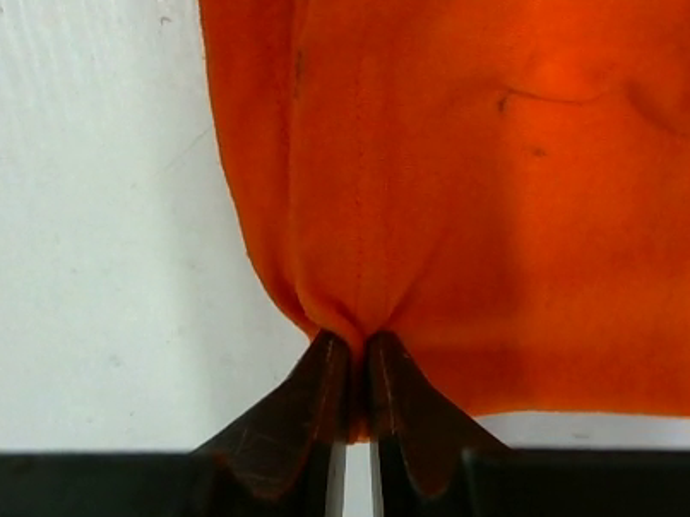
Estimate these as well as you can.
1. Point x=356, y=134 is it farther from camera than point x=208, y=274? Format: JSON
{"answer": false}
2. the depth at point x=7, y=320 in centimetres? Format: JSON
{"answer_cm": 19.7}
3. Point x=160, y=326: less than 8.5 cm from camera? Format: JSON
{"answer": false}
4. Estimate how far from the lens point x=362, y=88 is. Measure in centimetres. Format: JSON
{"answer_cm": 13.0}
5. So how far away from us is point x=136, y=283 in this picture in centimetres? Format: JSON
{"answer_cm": 18.6}
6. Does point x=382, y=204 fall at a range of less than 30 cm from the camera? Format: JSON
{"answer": true}
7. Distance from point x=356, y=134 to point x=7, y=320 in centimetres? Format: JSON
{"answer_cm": 12.8}
